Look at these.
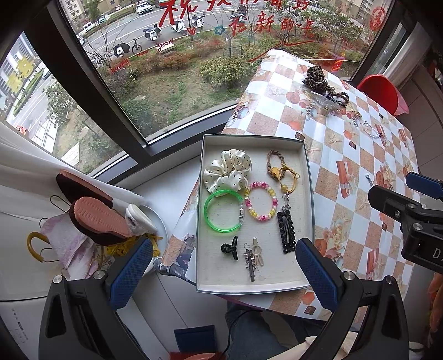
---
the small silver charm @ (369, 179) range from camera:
0.335 m
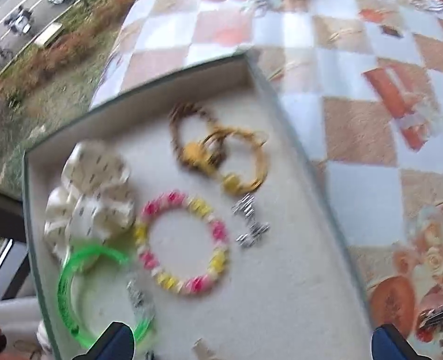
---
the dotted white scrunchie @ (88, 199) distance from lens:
0.184 m
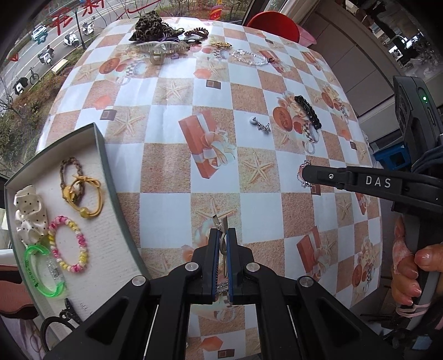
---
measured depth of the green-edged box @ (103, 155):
0.163 m
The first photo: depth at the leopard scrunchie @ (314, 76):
0.376 m
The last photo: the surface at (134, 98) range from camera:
0.211 m
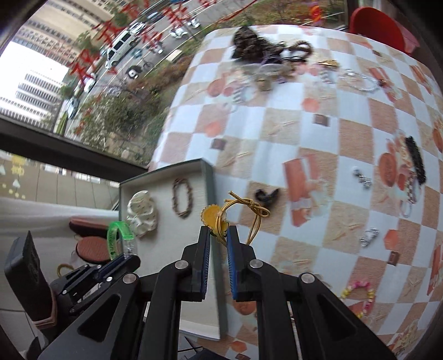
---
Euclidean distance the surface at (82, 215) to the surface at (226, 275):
0.666 m
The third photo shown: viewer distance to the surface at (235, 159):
0.231 m
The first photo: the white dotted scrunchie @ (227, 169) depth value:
0.319 m
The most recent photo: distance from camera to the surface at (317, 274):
0.184 m
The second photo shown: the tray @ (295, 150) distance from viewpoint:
0.190 m
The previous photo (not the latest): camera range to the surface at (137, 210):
0.185 m
